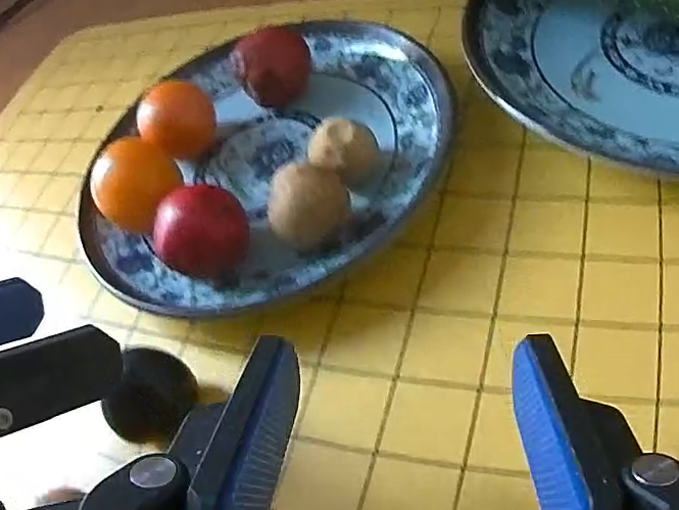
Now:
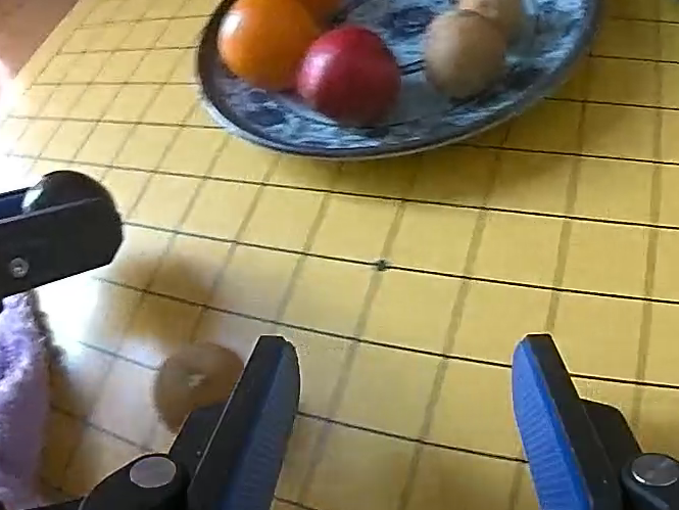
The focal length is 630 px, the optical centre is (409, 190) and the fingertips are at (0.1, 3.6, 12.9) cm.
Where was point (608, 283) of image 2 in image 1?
[426, 449]
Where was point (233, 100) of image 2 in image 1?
[108, 244]
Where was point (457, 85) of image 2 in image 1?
[296, 240]
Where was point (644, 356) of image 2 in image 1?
out of view
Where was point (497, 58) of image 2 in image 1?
[340, 208]
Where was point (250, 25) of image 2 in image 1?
[117, 172]
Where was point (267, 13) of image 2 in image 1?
[132, 160]
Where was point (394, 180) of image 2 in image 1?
[241, 333]
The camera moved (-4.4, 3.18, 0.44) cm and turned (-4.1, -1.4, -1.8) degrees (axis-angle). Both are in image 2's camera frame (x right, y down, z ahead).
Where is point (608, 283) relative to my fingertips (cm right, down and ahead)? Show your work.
Match in image 1: (426, 449)
Lens distortion: noticeable, but triangulation still works here
Without the rotation = (426, 449) rotated by (4.1, 1.4, 1.8) degrees = (434, 399)
Shift in x = 434 - 608 = -174 px
Pixels from centre = 434 - 409 = 25 px
Depth = (focal length * move right - pixels from centre * move ahead) / shift = (630 * (-4.4) - 25 * 0.44) / (-174) = (-2772 - 11) / (-174) = -2783 / (-174) = 16.0 cm
Right of the camera ≈ 5.3 cm
Down from the camera ≈ 2.5 cm
From the fingertips = (right, down, depth) - fingertips = (5.3, 2.5, 16.0) - (0.1, 3.6, 12.9) = (5.2, -1.1, 3.1) cm
Is that point where the fingertips would close? no
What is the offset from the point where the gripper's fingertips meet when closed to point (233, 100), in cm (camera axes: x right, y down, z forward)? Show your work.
Match in image 1: (108, 244)
Lens distortion: too large to triangulate
Depth by eye ≈ 20.8 cm
Right of the camera ≈ -6.0 cm
Down from the camera ≈ -3.1 cm
From the fingertips = (right, down, depth) - fingertips = (-6.0, -3.1, 20.8) - (0.1, 3.6, 12.9) = (-6.1, -6.7, 7.9) cm
Is that point where the fingertips would close? no
